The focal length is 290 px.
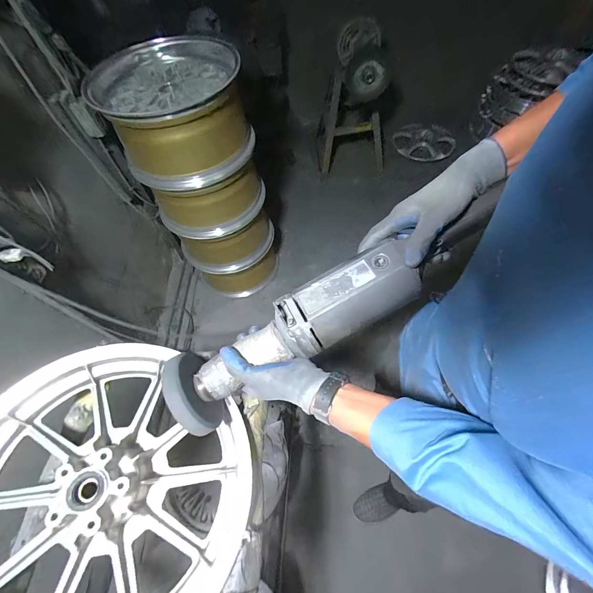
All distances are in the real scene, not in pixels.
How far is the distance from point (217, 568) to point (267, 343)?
1.058 ft

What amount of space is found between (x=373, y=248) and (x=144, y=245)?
52.31 inches

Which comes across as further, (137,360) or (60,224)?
(60,224)

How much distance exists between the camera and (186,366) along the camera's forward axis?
0.439 meters

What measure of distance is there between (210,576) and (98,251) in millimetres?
1177

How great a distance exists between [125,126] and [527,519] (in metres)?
1.108

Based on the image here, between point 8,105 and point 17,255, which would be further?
point 8,105

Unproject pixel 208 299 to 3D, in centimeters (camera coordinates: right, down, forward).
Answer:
(-50.4, 1.5, 165.8)

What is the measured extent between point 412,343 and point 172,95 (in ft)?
3.275

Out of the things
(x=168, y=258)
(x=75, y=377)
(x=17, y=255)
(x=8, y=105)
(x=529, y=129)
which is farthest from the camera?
(x=168, y=258)

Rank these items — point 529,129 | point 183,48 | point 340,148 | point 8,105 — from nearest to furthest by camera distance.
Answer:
1. point 529,129
2. point 8,105
3. point 183,48
4. point 340,148

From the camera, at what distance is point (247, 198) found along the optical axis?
1198mm

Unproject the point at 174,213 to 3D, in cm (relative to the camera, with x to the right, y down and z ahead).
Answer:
(-46.5, -31.5, 109.4)

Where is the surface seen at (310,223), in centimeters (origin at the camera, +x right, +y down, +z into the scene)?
(10.4, -53.9, 211.8)

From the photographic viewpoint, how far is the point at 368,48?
142.6 cm

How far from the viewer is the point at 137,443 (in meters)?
0.489

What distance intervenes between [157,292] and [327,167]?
1423 mm

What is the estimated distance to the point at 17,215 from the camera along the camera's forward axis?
0.754 m

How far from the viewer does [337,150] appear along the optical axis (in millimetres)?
2018

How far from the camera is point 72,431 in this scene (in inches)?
21.35

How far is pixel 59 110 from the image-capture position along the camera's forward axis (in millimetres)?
901

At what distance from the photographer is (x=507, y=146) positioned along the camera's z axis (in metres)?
0.342

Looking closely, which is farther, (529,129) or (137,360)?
(137,360)
